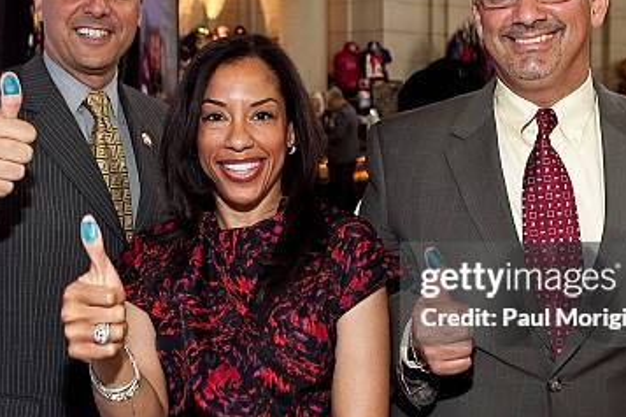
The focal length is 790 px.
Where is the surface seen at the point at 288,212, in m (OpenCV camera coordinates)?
(-0.05, 0.01, 1.66)

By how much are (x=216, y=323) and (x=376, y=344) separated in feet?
1.04

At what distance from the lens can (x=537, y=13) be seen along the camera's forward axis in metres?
1.69

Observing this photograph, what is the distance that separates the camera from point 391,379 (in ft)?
5.69

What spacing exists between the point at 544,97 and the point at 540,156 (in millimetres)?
147

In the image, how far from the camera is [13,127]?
139cm

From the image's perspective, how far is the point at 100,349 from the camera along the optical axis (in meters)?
1.26

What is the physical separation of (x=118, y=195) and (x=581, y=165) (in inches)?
42.3

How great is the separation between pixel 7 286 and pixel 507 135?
1.16 m

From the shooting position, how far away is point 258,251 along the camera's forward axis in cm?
164

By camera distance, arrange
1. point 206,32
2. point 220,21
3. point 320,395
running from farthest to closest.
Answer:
point 220,21
point 206,32
point 320,395

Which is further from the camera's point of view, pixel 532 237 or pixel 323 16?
pixel 323 16

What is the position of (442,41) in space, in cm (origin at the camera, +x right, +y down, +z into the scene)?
(189, -244, 1149)

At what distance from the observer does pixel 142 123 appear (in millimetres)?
2114

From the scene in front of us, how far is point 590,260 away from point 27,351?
1220 mm

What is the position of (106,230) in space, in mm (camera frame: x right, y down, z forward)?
(-475, 50, 1823)

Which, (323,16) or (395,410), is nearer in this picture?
(395,410)

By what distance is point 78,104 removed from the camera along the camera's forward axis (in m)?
1.95

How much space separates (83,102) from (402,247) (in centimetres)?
87

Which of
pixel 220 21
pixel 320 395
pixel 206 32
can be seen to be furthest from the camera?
pixel 220 21

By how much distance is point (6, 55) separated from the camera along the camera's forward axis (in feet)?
8.72

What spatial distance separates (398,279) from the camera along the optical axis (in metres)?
1.68

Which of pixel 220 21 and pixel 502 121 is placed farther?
pixel 220 21
